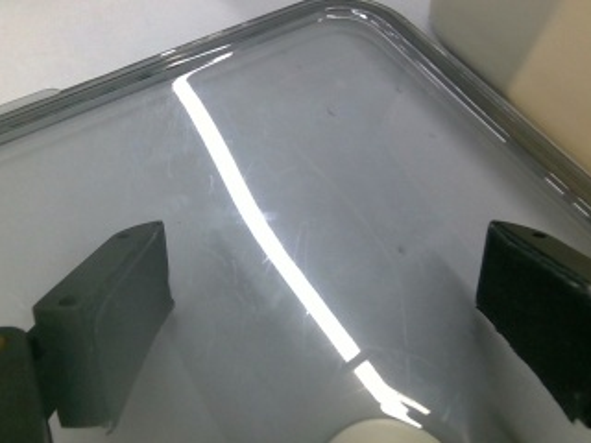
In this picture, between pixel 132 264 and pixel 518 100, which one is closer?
pixel 132 264

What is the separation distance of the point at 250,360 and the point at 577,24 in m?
0.123

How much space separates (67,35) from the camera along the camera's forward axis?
0.156 metres

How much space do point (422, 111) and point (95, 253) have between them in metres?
0.112

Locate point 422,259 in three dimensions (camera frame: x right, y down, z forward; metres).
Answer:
(0.035, 0.011, 0.112)

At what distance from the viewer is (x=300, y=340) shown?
3.96 inches

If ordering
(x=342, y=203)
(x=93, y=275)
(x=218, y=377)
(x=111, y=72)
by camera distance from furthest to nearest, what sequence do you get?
(x=111, y=72) → (x=342, y=203) → (x=218, y=377) → (x=93, y=275)

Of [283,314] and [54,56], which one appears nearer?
[283,314]

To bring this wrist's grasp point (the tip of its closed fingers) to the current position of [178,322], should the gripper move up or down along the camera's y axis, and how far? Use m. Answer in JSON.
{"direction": "down", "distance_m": 0.019}

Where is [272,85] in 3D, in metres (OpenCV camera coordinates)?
(-0.008, -0.048, 0.142)

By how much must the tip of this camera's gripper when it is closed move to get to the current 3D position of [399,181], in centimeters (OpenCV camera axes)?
(2.6, -1.9, 1.2)

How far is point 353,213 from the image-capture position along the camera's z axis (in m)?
0.119

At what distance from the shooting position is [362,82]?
0.144 meters

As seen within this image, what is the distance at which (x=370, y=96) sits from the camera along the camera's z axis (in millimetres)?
141

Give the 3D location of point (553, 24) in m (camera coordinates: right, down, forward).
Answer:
(0.072, -0.055, 0.113)

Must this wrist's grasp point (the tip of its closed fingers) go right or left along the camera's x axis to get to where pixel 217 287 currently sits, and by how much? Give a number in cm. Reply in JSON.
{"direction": "left", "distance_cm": 2.8}

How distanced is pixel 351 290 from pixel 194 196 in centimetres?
5.4

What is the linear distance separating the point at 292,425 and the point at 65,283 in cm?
5.8

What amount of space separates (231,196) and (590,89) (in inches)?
4.17

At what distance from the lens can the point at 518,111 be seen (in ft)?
0.446

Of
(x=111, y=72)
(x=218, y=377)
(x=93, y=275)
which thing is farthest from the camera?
(x=111, y=72)

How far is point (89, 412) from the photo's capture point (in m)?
0.062

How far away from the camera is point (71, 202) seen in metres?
0.117

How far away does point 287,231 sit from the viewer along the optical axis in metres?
0.115

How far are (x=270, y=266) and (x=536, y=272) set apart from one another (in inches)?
2.49

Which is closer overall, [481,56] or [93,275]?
[93,275]

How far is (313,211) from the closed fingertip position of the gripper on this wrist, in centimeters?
1.1
